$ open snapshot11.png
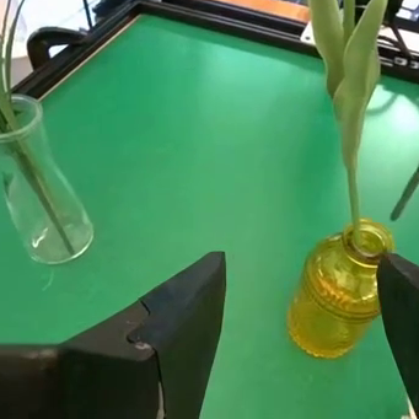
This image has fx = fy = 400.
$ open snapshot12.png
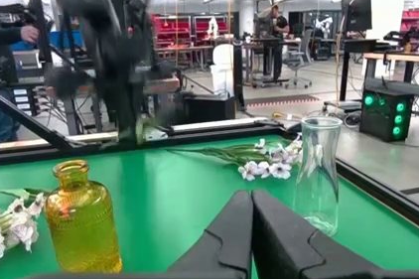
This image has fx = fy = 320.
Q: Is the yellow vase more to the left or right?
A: left
